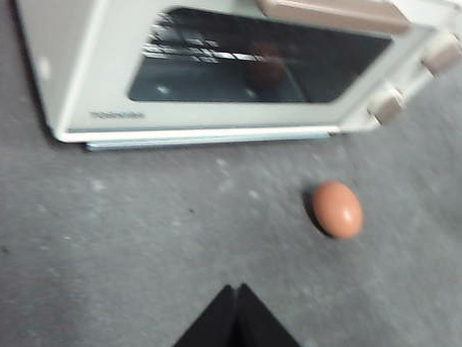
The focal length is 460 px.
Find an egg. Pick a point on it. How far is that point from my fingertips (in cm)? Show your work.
Where the fingertips would meet: pixel (240, 297), depth: about 12.3 cm
Egg: pixel (339, 208), depth: about 44.1 cm
Ahead = object depth - fingertip depth = 44.1 - 12.3 = 31.8 cm
Right of the fingertips: about 9.7 cm
Down from the fingertips: about -0.8 cm
Distance = sqrt(ahead^2 + right^2 + down^2) = sqrt(31.8^2 + 9.7^2 + (-0.8)^2) = 33.3 cm
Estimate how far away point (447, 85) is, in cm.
78.8
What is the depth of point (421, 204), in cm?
56.1
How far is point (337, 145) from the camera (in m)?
0.55
